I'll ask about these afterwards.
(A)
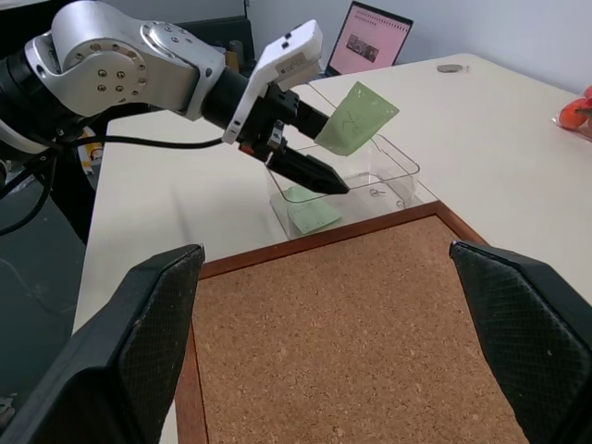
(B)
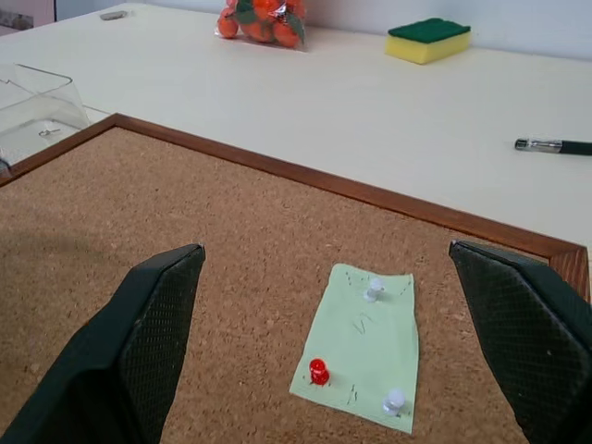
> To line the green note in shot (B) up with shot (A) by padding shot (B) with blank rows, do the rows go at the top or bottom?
bottom
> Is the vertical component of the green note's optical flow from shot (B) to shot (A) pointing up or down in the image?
up
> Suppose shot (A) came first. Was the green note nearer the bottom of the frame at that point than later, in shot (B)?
no
